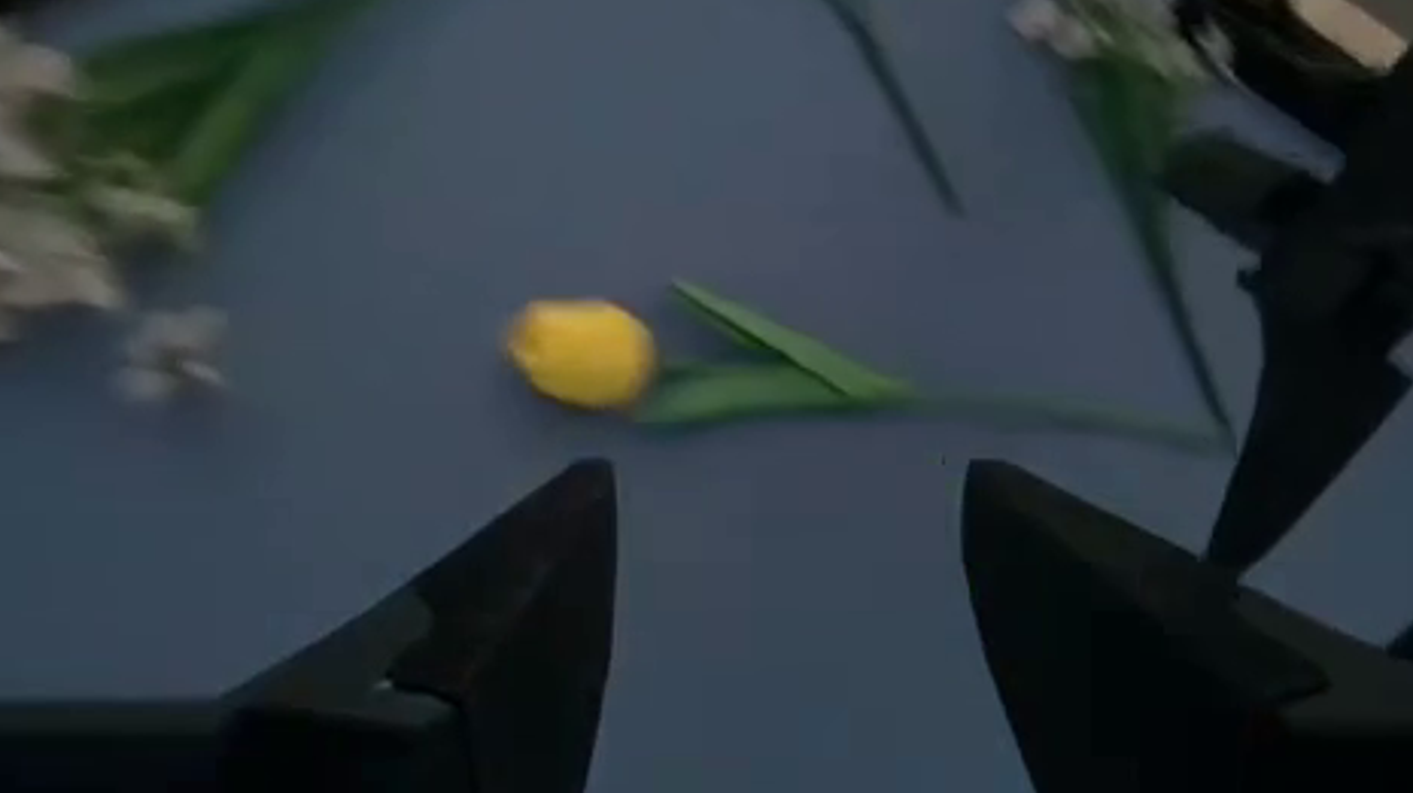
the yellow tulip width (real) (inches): 2.0
